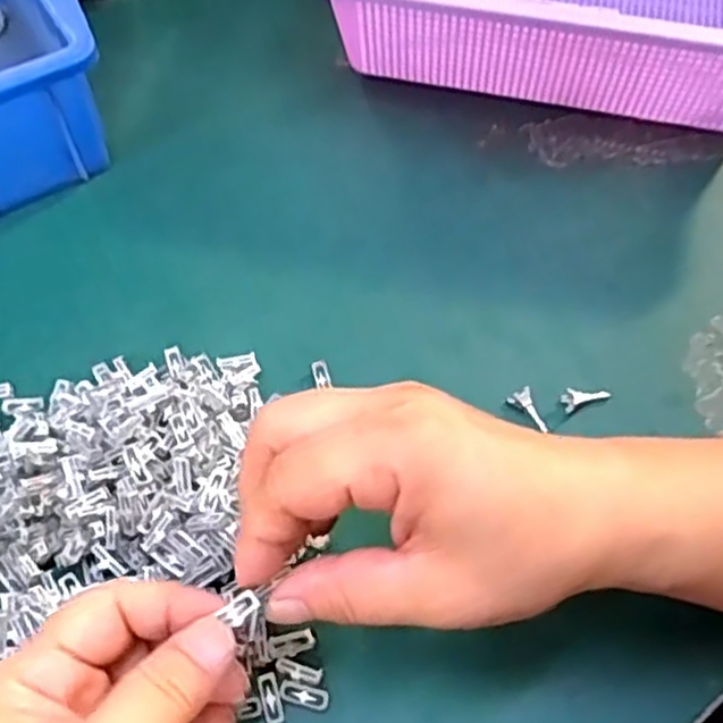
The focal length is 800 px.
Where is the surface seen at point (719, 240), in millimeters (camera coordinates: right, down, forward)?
(171, -58, 387)

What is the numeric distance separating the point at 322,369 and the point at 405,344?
38mm

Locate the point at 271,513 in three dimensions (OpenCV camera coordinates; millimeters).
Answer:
(-26, 43, 226)

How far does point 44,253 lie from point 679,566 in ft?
1.01

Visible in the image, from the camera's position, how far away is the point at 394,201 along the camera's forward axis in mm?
392

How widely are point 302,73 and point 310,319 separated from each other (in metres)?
0.17

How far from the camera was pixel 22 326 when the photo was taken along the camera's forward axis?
36.0cm

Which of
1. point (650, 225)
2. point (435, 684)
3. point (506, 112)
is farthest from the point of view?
point (506, 112)

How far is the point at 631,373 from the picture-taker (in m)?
0.34

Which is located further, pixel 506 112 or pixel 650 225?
pixel 506 112

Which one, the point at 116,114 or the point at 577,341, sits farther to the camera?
the point at 116,114

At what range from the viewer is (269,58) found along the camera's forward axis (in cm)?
45.2

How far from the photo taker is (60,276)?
1.239 feet

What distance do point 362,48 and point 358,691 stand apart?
1.028 ft

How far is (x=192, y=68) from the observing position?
44.6cm

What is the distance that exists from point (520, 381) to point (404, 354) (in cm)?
5.1

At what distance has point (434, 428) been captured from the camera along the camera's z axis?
21.5 centimetres

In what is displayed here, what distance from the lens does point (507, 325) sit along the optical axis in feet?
1.18

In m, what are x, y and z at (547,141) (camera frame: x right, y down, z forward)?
(0.096, -0.114, 0.419)

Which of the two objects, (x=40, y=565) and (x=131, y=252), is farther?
(x=131, y=252)

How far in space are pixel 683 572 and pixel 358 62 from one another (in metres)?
0.31

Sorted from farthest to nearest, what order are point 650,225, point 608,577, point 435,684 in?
point 650,225 → point 435,684 → point 608,577

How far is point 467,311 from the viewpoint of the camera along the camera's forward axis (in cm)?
36.0
